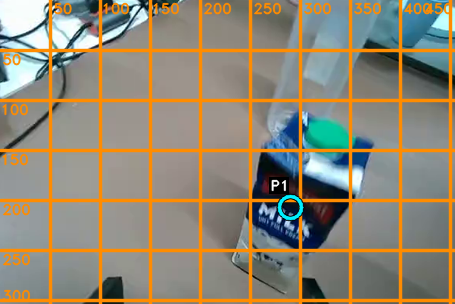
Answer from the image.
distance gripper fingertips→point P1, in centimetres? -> 9.7 cm
